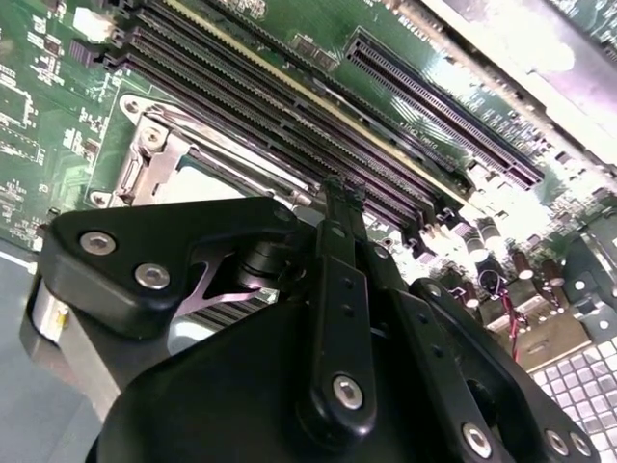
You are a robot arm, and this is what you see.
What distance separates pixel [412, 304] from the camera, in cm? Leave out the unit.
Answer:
9.4
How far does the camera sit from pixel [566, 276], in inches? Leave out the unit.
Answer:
7.1
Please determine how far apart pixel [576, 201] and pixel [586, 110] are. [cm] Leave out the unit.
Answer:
11.1
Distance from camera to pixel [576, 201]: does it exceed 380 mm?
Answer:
No.
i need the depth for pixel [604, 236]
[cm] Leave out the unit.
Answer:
15.9
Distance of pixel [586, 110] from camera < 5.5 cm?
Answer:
No.
